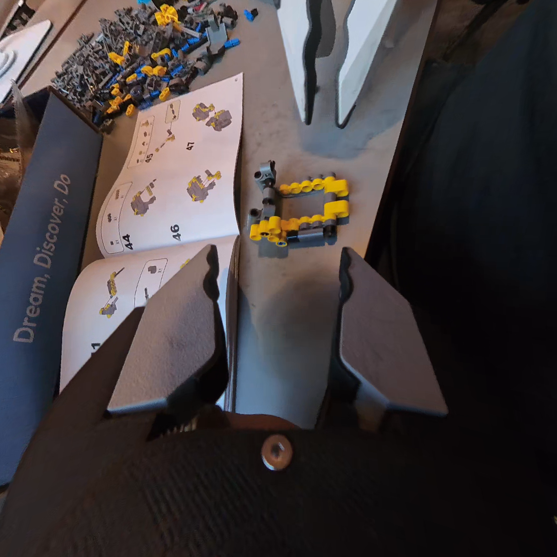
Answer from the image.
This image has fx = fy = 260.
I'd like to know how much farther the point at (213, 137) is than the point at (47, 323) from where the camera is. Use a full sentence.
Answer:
Depth-wise, the point at (213, 137) exceeds the point at (47, 323) by 1.3 in.
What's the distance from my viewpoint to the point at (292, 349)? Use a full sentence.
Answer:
By my estimate, the point at (292, 349) is 6.0 in from the camera.
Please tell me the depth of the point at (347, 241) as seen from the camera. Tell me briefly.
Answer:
The point at (347, 241) sits 6.4 in from the camera.
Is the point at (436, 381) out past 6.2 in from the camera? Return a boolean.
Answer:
false
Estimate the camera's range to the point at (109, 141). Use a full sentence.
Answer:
In this image, the depth of the point at (109, 141) is roughly 11.1 in.
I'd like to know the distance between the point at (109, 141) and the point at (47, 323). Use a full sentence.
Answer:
distance from the point at (109, 141) to the point at (47, 323) is roughly 8.1 in
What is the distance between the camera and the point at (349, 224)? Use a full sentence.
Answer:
The distance between the lens and the point at (349, 224) is 6.6 in.
